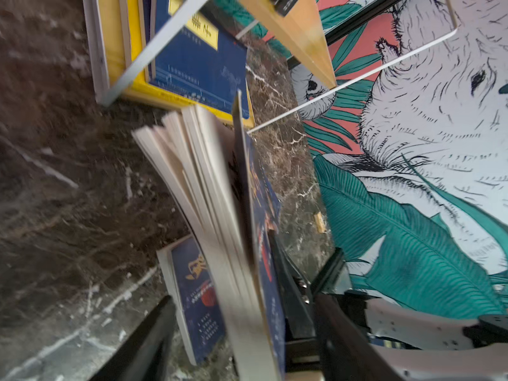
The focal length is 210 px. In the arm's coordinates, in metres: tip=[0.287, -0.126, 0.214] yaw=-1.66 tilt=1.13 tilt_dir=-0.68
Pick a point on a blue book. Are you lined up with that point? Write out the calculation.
Blue book: pixel (182, 261)
Going straight down, the gripper lands at: (85, 290)
Error right in the image ≈ 0.092 m
Error up in the image ≈ 0.029 m
Image right, in the arm's axes = (cos(yaw), sin(yaw)) = (cos(-1.66), sin(-1.66)) = (-0.089, -0.996)
Image up, in the arm's axes = (-sin(yaw), cos(yaw)) = (0.996, -0.089)
Move = error right × image right + error up × image up = 0.092 × (-0.089, -0.996) + 0.029 × (0.996, -0.089) = (0.021, -0.094) m
Goal = tip + move = (0.287, -0.126) + (0.021, -0.094) = (0.308, -0.220) m
Length of the move = √(0.021² + (-0.094)²) = 0.096 m
Lined up (within 0.02 m)? 0.096 ≥ 0.02, so no
